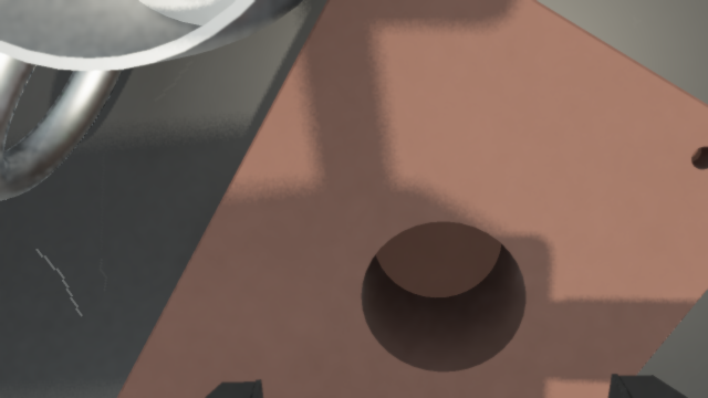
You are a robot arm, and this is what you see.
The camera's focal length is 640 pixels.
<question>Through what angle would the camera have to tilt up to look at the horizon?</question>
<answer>73°</answer>
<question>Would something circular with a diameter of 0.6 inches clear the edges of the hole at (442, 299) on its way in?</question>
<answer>yes</answer>
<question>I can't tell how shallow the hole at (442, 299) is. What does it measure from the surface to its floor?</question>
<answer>1.5 inches</answer>
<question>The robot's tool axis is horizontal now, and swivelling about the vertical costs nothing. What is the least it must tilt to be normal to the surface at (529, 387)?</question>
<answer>90°</answer>
